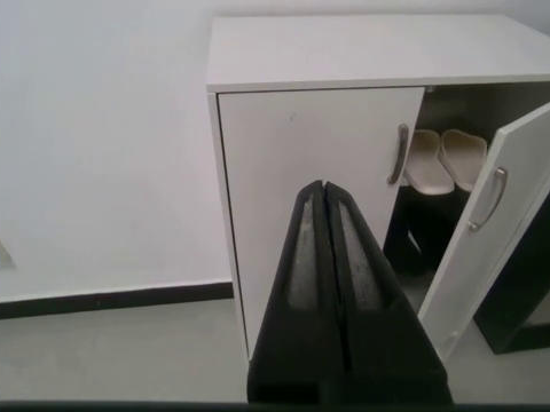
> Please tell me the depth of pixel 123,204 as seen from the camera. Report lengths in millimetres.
I'd estimate 824 millimetres.
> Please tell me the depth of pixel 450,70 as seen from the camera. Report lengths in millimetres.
I'd estimate 426 millimetres.
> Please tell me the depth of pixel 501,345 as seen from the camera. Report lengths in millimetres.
I'd estimate 909 millimetres.
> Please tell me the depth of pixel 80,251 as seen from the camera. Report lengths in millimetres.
I'd estimate 907 millimetres.
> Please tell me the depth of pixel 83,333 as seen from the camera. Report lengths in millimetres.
I'd estimate 1008 millimetres.
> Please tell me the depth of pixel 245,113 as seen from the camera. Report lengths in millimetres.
I'd estimate 411 millimetres.
